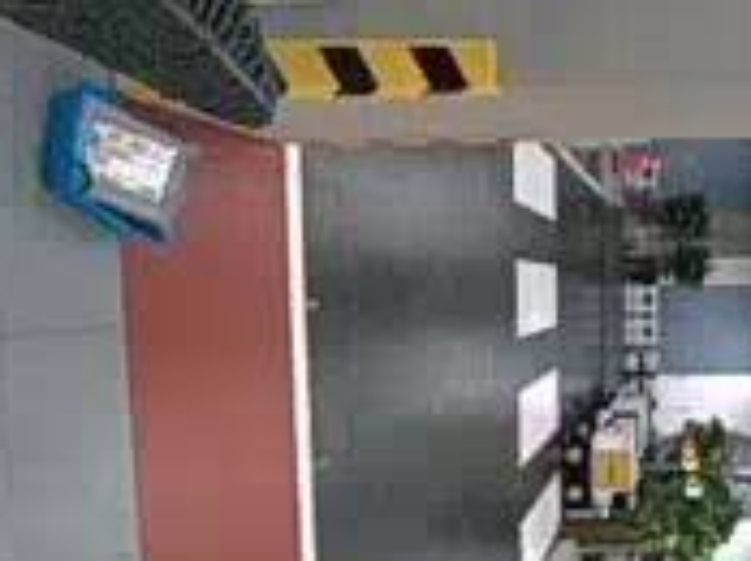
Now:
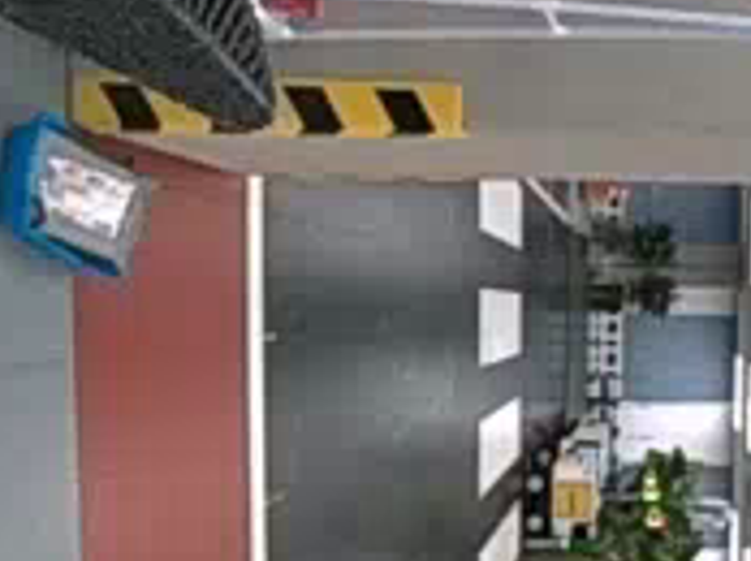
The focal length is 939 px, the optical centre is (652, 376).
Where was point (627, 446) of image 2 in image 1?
[665, 418]
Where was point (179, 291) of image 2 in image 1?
[222, 258]
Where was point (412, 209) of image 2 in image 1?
[446, 175]
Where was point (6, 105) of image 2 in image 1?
[53, 71]
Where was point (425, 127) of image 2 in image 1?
[459, 84]
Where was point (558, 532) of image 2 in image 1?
[598, 503]
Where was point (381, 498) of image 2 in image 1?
[424, 466]
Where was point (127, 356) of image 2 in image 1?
[174, 321]
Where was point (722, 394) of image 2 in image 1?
out of view
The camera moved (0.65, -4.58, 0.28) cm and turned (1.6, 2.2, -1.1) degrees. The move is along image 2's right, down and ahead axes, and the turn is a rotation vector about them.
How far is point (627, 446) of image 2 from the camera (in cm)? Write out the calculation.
Same point in image 1: (665, 418)
Lens distortion: small
Without the rotation = (665, 418) rotated by (-1.6, -2.2, 1.1) degrees = (628, 444)
Disparity in y = 444 - 446 = -2 px, too small to triangulate
Depth ≈ 1371.9 cm
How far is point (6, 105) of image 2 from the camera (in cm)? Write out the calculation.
Same point in image 1: (53, 71)
Lens distortion: too large to triangulate
Depth ≈ 170.4 cm
